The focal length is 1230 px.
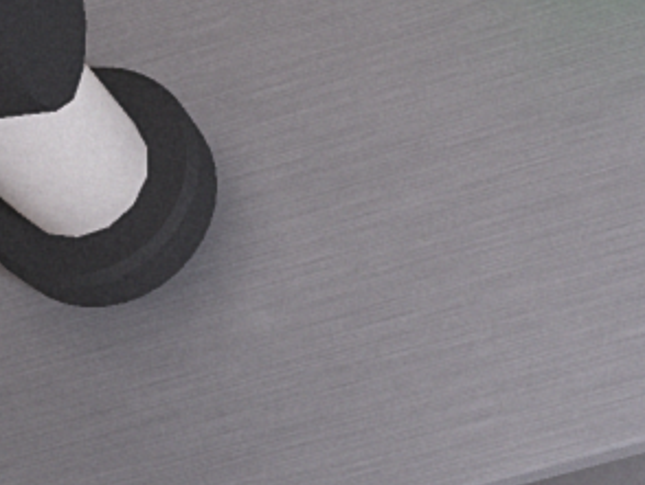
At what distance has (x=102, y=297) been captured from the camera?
497 mm

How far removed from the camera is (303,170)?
0.52 m

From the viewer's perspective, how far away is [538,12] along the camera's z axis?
0.52 m

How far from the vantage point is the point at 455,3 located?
52.7cm
